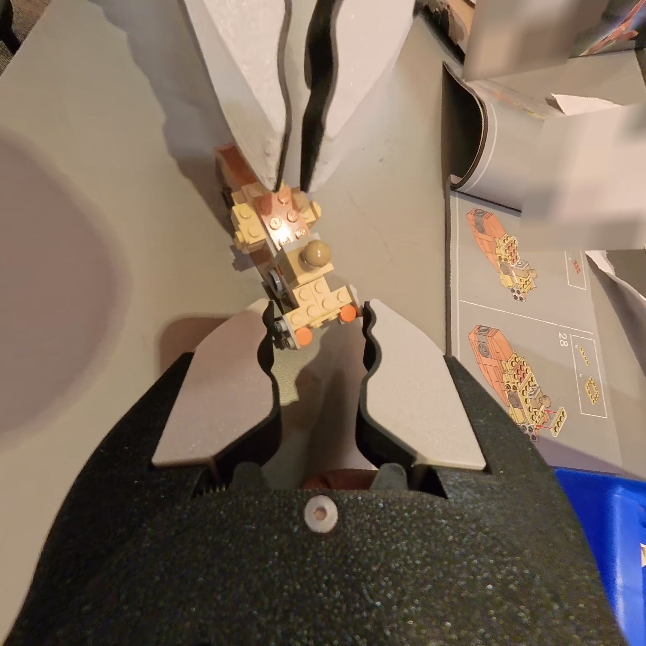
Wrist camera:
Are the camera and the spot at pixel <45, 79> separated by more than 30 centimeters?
no
